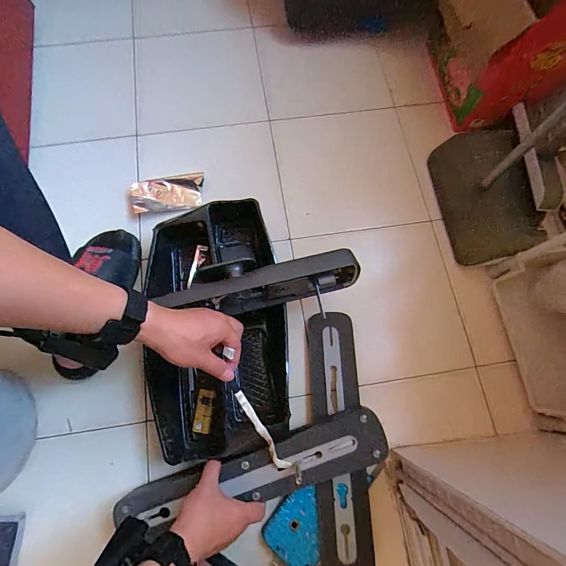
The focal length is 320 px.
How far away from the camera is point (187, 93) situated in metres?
0.863

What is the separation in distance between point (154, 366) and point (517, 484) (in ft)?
1.910

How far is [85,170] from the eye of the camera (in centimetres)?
82.6

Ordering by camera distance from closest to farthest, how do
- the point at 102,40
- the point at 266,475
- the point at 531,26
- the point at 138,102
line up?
the point at 266,475 < the point at 531,26 < the point at 102,40 < the point at 138,102

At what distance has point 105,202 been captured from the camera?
0.863m

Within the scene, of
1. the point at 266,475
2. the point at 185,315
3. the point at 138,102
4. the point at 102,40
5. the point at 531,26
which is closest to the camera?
the point at 185,315

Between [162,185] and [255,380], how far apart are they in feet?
1.368

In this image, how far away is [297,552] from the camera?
48.5cm

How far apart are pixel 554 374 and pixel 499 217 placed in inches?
12.66

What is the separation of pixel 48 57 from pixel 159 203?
601 mm

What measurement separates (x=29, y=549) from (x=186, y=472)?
248mm

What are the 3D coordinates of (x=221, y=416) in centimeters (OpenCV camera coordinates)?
(-10.2, 22.3, 53.8)

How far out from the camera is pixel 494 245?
64.3 cm

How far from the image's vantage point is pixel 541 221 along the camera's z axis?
0.583m

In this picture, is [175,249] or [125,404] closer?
[125,404]

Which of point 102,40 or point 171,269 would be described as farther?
point 102,40

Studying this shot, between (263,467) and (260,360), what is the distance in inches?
6.88

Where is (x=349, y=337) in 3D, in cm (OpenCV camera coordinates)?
(12.0, 9.8, 58.2)

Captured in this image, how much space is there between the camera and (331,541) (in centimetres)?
48.7

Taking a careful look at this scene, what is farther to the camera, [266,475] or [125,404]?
[125,404]

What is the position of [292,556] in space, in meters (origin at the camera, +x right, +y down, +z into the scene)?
(0.014, 0.412, 0.484)

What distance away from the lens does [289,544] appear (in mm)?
487

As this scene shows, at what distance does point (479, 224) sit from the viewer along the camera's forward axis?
2.094ft
